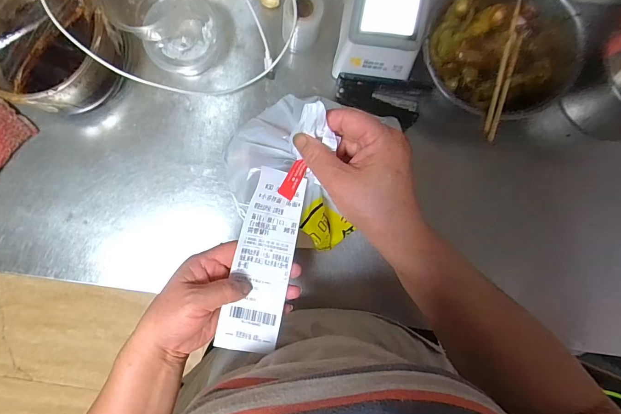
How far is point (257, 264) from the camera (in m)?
0.32
